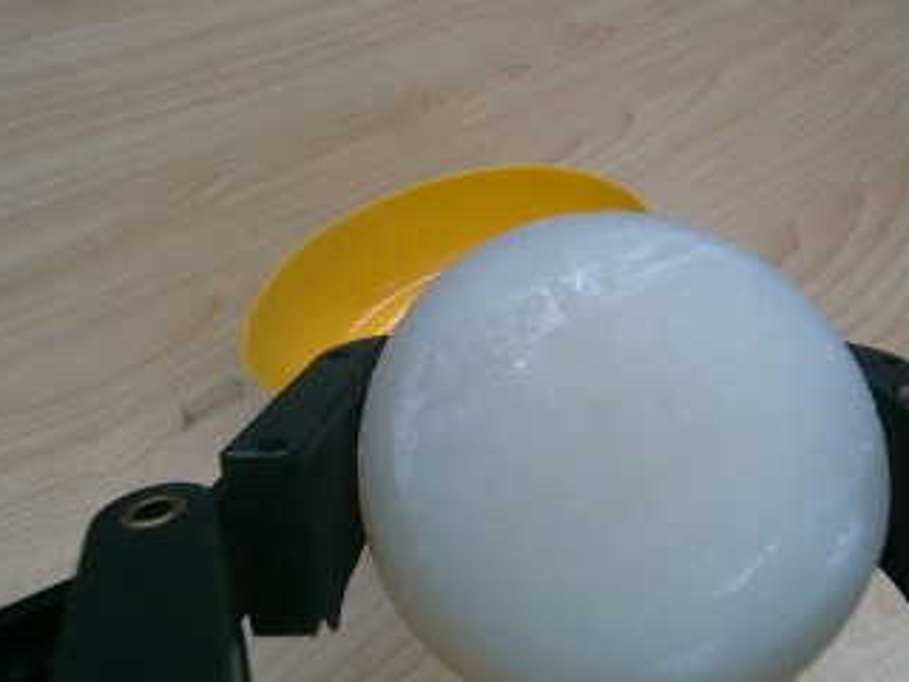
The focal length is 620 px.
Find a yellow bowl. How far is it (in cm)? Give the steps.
Position in the image: (370, 262)
Edge pixels: (245, 335), (579, 171)
Size in the image = √((579 − 245)² + (335 − 171)²) = 372 px
Physical size ≈ 11.3 cm
Depth = focal length × physical size / size in the image = 620 × 11.3 / 372 = 18.8 cm
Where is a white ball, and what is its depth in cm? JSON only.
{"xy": [623, 458], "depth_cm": 6.8}
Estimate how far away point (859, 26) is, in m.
0.383
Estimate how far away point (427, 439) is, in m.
0.071
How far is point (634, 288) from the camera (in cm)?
7.6
